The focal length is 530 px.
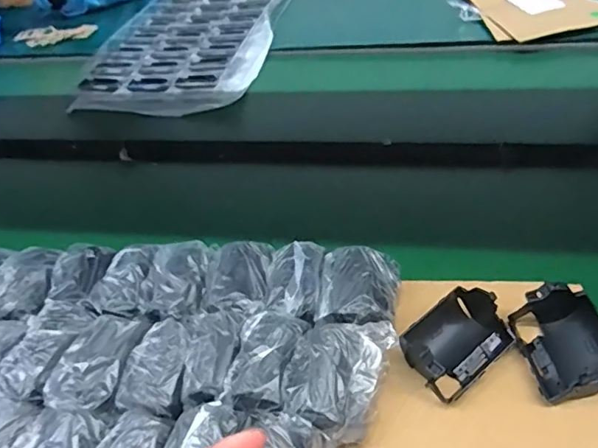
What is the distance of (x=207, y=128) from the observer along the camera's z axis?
941mm

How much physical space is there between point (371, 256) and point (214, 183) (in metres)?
0.500

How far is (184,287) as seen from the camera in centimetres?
40.8

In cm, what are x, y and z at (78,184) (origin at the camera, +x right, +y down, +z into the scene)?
(-37.4, -6.3, 95.6)

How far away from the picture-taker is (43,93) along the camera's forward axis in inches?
42.87

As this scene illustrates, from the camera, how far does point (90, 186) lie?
953 mm

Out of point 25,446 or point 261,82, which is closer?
point 25,446

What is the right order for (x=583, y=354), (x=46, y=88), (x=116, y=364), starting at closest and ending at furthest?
1. (x=583, y=354)
2. (x=116, y=364)
3. (x=46, y=88)

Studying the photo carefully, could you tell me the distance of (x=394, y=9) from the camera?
125.6cm

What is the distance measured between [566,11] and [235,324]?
931mm

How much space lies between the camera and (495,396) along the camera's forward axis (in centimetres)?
33.3

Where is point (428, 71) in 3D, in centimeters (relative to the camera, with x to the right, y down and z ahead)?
(24.2, -27.9, 99.6)

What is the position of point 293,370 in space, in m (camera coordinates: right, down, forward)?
(-0.004, 0.096, 0.338)

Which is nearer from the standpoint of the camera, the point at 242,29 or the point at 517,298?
the point at 517,298

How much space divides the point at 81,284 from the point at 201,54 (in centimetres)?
73.6

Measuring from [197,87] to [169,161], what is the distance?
0.201m

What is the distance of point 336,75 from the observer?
102.4 cm

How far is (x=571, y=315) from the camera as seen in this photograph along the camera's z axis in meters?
0.358

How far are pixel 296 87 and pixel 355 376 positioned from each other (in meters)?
0.753

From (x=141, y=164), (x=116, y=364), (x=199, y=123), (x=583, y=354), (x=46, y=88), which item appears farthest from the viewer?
(x=46, y=88)

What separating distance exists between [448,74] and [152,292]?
29.97 inches

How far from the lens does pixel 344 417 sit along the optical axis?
12.41 inches

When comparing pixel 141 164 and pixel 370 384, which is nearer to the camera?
pixel 370 384
